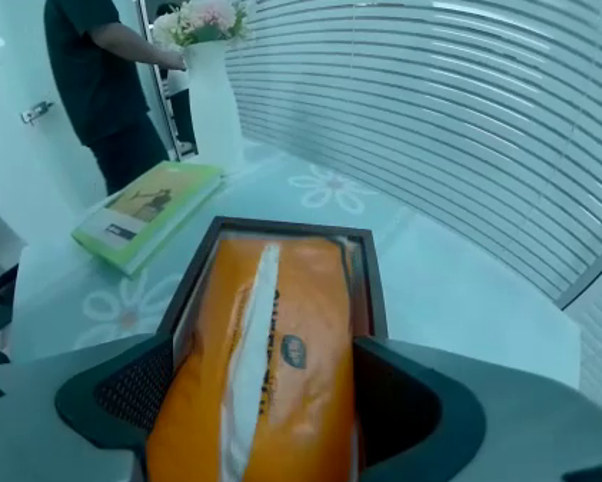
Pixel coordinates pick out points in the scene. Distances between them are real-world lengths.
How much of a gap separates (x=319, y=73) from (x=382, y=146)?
202mm

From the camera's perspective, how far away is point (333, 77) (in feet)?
1.227

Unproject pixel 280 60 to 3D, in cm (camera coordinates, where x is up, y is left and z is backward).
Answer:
(43.0, 3.1, -42.1)

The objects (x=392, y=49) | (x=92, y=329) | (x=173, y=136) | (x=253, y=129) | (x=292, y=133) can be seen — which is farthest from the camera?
(x=173, y=136)

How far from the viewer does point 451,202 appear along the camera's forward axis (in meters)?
0.353

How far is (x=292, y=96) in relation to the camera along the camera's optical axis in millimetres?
462

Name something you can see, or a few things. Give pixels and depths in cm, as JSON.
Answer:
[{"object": "dark container", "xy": [293, 232], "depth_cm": 17.7}]

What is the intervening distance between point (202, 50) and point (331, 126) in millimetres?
300

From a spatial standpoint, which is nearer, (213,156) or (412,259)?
(412,259)

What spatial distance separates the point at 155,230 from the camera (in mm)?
250

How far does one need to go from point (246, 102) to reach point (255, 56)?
14.5 centimetres

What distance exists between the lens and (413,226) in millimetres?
320

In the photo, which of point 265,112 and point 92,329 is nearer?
point 92,329

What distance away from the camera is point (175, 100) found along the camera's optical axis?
1180mm

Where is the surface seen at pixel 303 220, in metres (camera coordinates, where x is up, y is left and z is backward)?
(0.029, -0.005, -0.316)

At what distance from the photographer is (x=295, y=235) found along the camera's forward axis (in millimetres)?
178

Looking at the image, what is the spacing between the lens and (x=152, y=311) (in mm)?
202

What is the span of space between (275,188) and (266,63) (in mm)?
369
